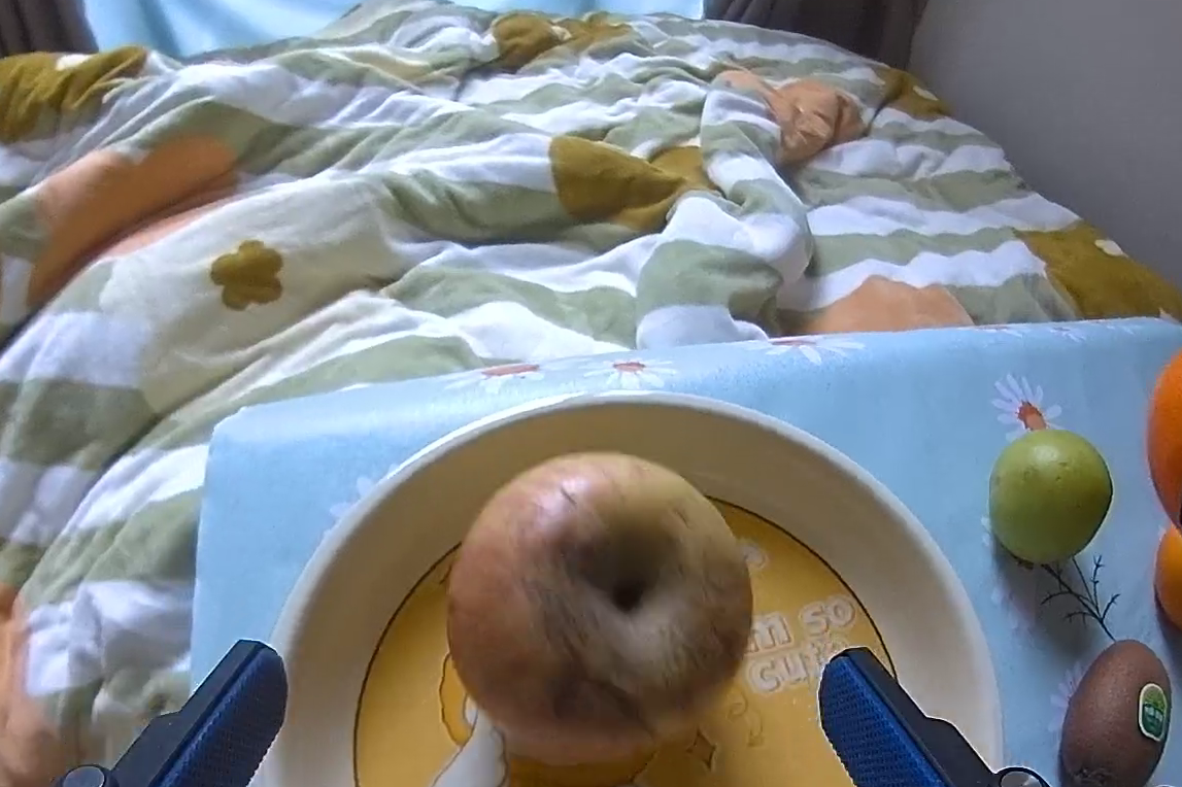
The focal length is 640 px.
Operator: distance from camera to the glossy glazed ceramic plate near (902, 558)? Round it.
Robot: 0.17 m
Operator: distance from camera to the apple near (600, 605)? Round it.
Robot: 0.12 m
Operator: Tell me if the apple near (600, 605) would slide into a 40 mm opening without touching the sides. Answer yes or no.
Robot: No
